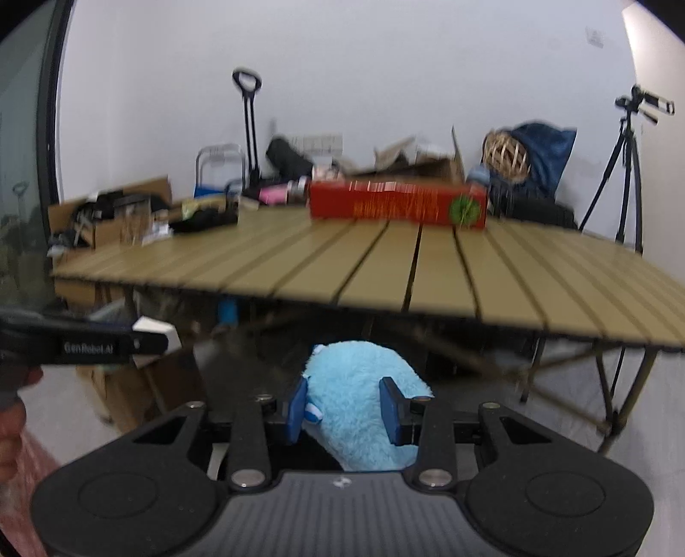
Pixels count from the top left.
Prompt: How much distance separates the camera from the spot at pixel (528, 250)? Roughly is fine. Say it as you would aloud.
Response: forty-three centimetres

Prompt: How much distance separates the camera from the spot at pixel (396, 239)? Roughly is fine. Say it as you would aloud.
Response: forty-six centimetres

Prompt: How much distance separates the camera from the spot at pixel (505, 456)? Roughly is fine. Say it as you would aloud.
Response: six centimetres

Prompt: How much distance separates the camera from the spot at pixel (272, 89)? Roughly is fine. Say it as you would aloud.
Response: one hundred eighteen centimetres

